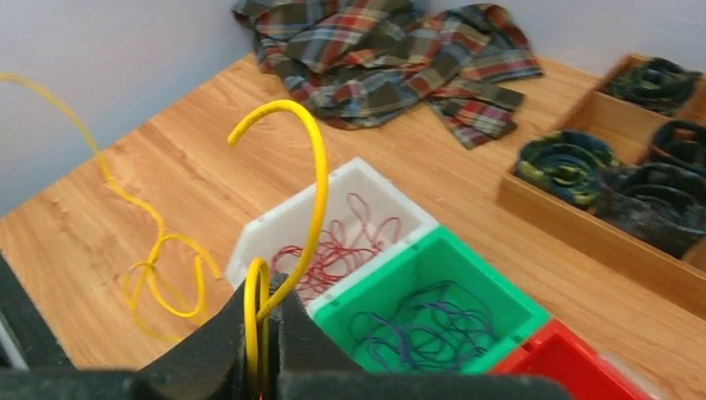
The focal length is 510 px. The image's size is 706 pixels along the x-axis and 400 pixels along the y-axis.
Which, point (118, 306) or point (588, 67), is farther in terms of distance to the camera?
point (588, 67)

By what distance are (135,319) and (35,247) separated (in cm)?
19.6

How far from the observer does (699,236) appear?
1.516 feet

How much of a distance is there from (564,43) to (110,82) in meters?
0.633

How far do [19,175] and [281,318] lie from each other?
0.738m

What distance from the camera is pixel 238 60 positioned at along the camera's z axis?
34.29 inches

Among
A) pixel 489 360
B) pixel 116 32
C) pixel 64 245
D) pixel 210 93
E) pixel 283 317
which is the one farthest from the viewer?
pixel 210 93

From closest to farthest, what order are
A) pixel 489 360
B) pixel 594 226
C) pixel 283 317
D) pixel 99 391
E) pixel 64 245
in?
pixel 99 391
pixel 283 317
pixel 489 360
pixel 594 226
pixel 64 245

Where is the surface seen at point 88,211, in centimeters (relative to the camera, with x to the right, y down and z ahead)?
(-34.5, 1.4, 63.0)

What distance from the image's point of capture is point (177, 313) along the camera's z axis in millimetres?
521

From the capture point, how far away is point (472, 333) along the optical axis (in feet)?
1.586

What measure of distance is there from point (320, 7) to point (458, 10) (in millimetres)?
204

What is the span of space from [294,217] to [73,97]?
408mm

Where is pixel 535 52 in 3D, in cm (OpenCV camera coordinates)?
(25.1, -20.5, 75.7)

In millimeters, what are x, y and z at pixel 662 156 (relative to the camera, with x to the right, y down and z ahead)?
(291, -41, 524)

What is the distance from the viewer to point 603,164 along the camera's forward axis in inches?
21.55

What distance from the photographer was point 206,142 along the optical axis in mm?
698

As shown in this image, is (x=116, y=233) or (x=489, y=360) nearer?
(x=489, y=360)

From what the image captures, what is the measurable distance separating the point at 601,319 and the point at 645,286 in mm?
56

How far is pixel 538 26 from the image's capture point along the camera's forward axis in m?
0.730

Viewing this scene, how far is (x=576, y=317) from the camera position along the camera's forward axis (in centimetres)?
49.4

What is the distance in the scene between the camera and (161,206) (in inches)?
24.64

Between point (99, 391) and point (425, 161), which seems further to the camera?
point (425, 161)
